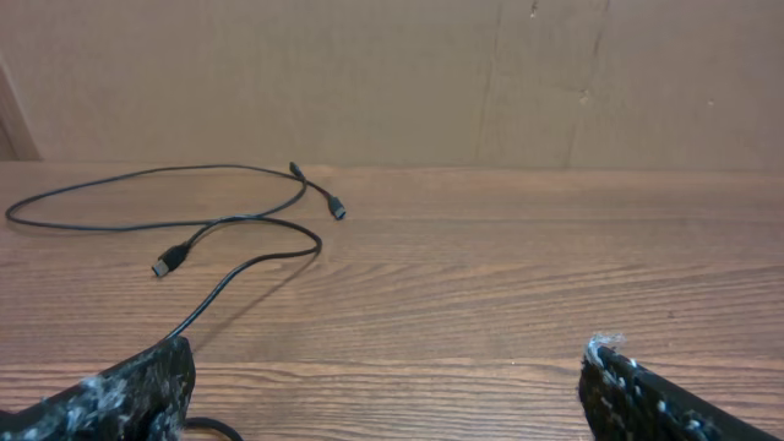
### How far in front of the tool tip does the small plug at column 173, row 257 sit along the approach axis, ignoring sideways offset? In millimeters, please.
267

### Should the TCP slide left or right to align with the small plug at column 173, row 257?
left

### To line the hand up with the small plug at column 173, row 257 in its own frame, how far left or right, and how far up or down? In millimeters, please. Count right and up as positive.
[-219, -135]

